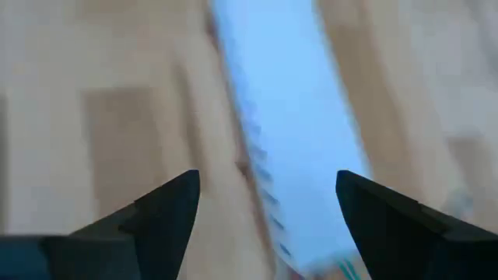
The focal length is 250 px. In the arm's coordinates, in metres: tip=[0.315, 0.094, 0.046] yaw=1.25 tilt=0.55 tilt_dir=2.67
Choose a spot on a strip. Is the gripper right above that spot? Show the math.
Strip: at (296, 148)
Going straight down, the gripper lands at: (254, 185)
Error right in the picture ≈ 0.027 m
Error up in the picture ≈ 0.024 m
Picture right, in the arm's axes = (cos(yaw), sin(yaw)) = (cos(1.25), sin(1.25)) = (0.315, 0.949)
Picture up, in the arm's axes = (-sin(yaw), cos(yaw)) = (-0.949, 0.315)
Move = error right × picture right + error up × picture up = 0.027 × (0.315, 0.949) + 0.024 × (-0.949, 0.315) = (-0.014, 0.033) m
Target = tip + move = (0.315, 0.094) + (-0.014, 0.033) = (0.301, 0.127) m
Length of the move = √((-0.014)² + 0.033²) = 0.036 m
Lined up (within 0.02 m)? 0.036 ≥ 0.02, so no
